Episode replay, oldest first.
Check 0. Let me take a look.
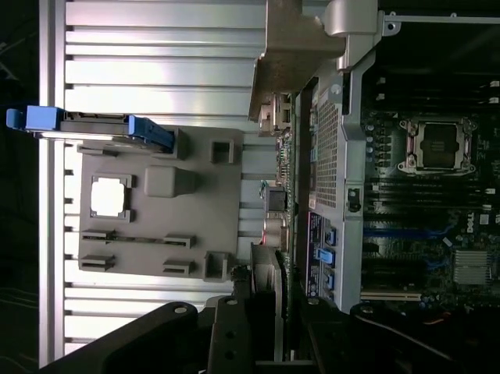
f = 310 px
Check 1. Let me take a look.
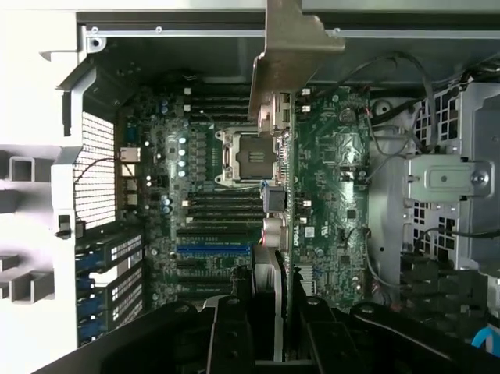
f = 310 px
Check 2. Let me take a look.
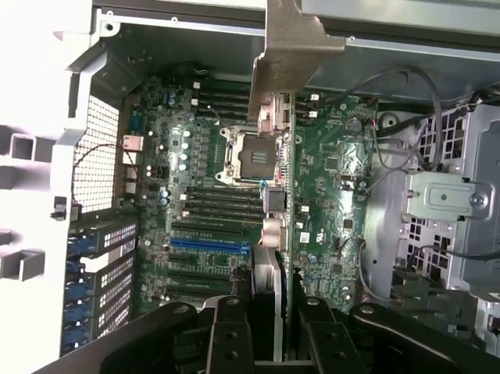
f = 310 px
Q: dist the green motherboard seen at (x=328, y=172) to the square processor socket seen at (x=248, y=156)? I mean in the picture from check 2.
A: ~102 mm.
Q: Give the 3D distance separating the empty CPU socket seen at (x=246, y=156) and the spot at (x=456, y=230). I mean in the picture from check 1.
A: ~244 mm.
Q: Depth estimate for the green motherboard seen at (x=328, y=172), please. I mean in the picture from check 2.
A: ~387 mm.
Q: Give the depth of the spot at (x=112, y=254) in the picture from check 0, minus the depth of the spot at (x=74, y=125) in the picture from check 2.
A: 170 mm.
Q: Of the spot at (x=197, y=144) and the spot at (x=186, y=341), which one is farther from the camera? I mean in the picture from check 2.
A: The spot at (x=197, y=144).
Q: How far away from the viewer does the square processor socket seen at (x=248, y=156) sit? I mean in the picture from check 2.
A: ~383 mm.
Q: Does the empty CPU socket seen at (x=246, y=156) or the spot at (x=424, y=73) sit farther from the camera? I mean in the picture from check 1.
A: The empty CPU socket seen at (x=246, y=156).
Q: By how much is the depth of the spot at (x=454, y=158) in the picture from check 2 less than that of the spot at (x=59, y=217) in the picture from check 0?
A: 102 mm.
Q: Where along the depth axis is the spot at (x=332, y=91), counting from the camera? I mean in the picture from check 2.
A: ~377 mm.
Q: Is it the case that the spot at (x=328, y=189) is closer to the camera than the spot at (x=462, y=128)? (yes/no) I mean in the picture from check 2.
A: No.
